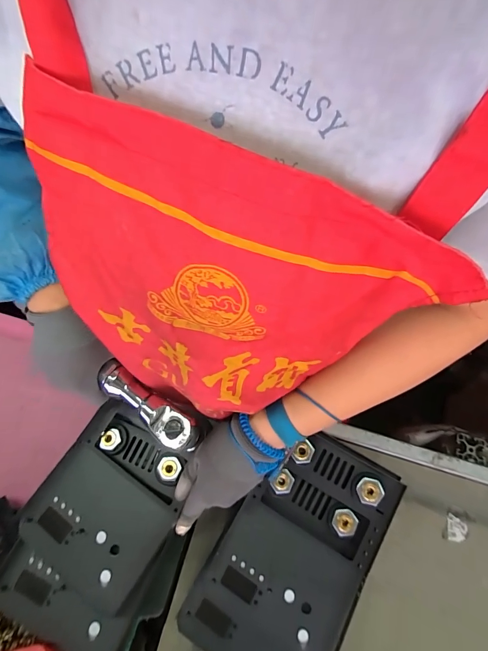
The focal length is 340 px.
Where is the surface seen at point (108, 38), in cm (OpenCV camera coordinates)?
(-6.5, -13.6, 16.3)

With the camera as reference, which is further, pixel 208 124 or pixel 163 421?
pixel 163 421

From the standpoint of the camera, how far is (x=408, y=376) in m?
0.29

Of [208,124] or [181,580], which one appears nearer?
[208,124]

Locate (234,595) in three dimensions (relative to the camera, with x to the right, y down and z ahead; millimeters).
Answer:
(-11, 299, 378)

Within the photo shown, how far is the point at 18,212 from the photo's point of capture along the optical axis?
31.7cm

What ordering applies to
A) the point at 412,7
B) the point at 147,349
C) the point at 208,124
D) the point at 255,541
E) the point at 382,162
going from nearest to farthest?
the point at 412,7
the point at 382,162
the point at 208,124
the point at 147,349
the point at 255,541

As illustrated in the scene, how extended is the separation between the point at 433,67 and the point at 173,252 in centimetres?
14.3

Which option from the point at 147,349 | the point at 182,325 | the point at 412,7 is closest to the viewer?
the point at 412,7

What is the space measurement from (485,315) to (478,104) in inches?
6.83

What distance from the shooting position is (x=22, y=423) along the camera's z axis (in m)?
0.47

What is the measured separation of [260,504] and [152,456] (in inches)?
5.64

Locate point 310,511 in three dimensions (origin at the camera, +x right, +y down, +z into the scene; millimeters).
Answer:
(80, 225, 414)

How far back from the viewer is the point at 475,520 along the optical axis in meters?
0.44

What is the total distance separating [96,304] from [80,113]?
0.477 feet

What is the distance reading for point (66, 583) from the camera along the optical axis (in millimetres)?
361

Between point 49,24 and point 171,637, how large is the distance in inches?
21.42

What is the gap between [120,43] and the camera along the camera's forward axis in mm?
163

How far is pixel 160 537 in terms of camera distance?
1.189 feet

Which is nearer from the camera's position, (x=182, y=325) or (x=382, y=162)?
(x=382, y=162)

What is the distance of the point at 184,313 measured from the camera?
0.22 meters

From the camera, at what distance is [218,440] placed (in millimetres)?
340

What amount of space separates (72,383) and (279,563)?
0.996 feet
